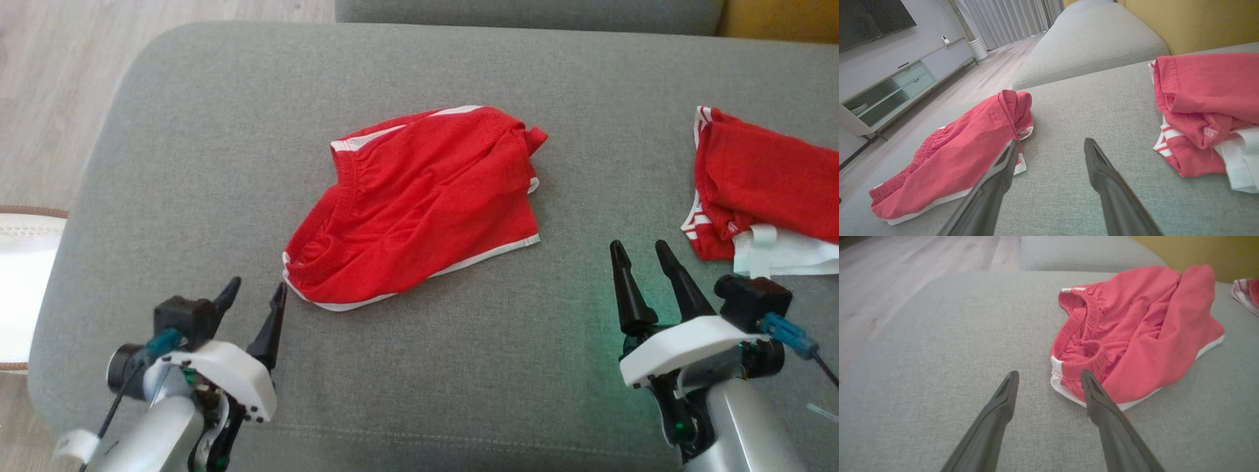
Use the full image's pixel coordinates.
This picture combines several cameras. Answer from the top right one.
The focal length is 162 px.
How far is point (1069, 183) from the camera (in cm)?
17.4
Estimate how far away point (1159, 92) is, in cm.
19.3
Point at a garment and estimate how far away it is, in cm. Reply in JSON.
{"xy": [954, 157], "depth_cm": 20.5}
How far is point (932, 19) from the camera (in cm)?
252.5
